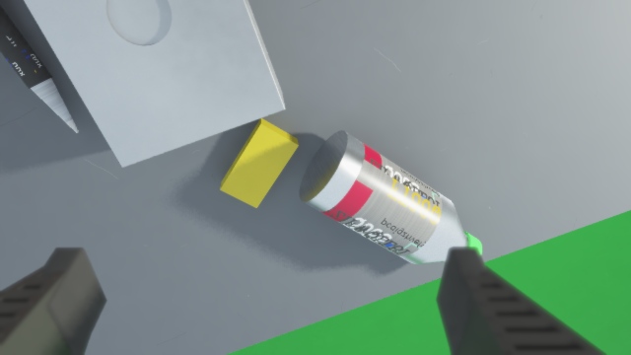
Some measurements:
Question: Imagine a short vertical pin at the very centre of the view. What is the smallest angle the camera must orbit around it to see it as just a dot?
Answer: 26°.

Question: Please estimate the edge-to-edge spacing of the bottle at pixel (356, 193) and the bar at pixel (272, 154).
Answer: 1.8 centimetres.

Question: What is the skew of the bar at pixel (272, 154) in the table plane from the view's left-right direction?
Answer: 57°.

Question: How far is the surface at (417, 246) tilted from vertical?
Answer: 77°.

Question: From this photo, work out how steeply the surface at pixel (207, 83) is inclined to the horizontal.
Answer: 0°.

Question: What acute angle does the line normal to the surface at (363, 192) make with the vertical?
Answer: 13°.

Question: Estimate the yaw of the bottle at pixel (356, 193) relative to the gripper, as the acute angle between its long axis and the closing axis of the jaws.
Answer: 35°.

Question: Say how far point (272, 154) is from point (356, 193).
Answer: 7.1 centimetres.

